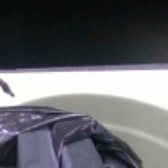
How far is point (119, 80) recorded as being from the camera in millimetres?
618

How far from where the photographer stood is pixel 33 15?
4.068ft

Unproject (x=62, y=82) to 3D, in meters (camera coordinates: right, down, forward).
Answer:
(-0.036, -0.002, 0.588)

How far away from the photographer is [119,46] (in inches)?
54.90

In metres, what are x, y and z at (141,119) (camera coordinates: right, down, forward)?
(0.041, 0.028, 0.279)

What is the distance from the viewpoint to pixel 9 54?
4.331ft

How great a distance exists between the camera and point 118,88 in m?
0.60

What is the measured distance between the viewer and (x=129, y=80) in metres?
0.62

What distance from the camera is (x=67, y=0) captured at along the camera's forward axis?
1233 millimetres

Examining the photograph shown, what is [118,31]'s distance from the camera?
53.22 inches

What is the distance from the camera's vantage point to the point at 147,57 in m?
1.46
